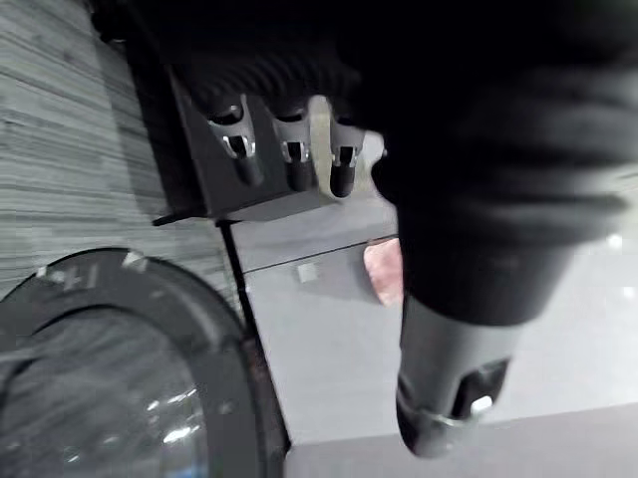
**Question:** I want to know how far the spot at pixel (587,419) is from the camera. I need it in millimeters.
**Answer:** approx. 1145 mm

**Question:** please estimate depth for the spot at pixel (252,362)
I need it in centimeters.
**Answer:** approx. 19.4 cm

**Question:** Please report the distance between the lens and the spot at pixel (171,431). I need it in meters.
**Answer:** approx. 0.190 m

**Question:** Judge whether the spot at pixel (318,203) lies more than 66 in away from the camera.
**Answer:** no

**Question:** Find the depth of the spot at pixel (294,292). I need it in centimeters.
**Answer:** approx. 128.1 cm

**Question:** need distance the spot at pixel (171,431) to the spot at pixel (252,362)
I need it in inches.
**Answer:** approx. 2.5 in

